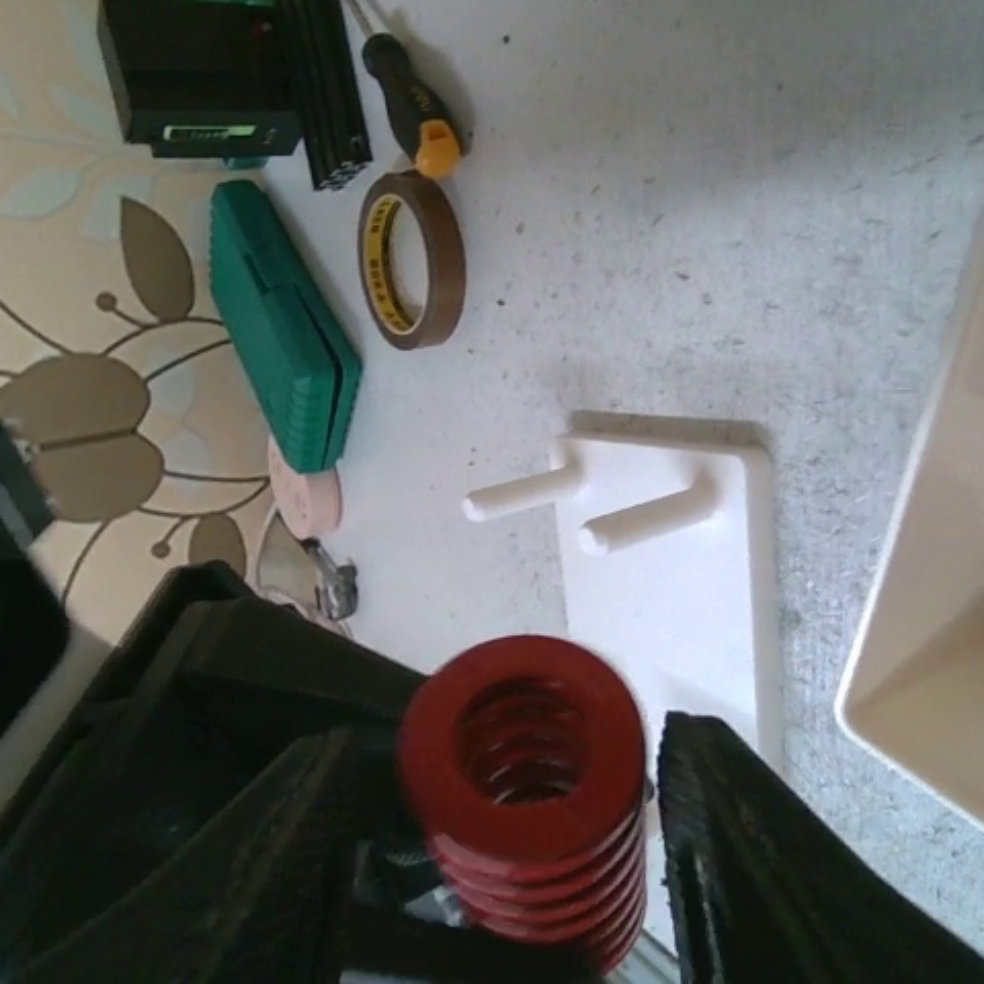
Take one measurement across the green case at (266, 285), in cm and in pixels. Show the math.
Actual size ≈ 24.3 cm
Edge pixels: (223, 186), (342, 454)
Size in pixels = √((342 − 223)² + (454 − 186)²) = 293 px
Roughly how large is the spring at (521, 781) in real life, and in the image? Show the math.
Actual size ≈ 3.7 cm
Edge pixels: (521, 638), (521, 939)
Size in pixels = 939 − 638 = 301 px
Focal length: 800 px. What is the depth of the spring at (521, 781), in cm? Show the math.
Depth = focal length × actual size / size in pixels = 800 × 3.7 / 301 = 9.8 cm
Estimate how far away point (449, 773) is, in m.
0.09
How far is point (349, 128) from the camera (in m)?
0.49
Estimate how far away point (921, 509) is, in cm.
18.1
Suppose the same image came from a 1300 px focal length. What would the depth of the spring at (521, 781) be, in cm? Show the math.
Depth = focal length × actual size / size in pixels = 1300 × 3.7 / 301 = 16.0 cm
